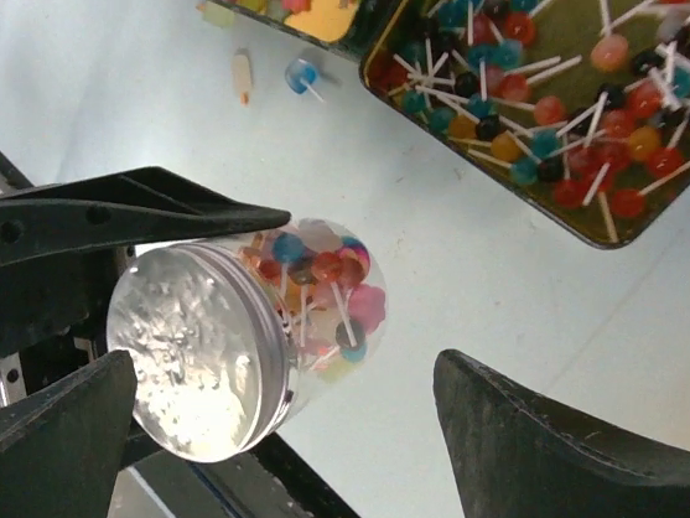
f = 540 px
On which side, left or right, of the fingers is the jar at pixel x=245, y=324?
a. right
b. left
b. left

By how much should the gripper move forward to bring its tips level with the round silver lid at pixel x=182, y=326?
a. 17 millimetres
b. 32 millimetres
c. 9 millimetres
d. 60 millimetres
b. 32 millimetres

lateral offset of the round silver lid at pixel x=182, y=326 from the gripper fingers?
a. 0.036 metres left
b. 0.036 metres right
a. 0.036 metres left

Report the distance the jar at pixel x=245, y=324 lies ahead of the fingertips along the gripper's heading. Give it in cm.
2.1 centimetres

